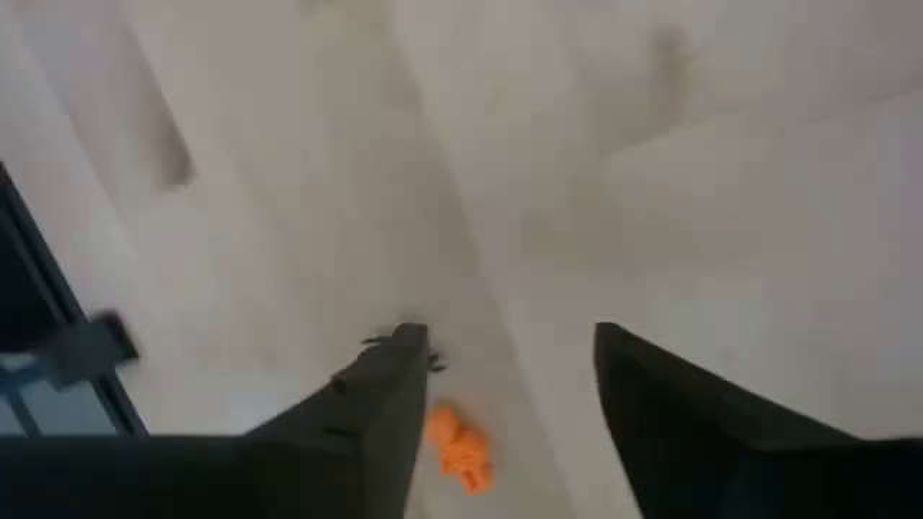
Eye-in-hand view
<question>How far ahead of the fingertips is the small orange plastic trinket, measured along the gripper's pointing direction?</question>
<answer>37mm</answer>
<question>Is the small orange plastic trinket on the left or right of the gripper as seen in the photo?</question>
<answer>Left</answer>
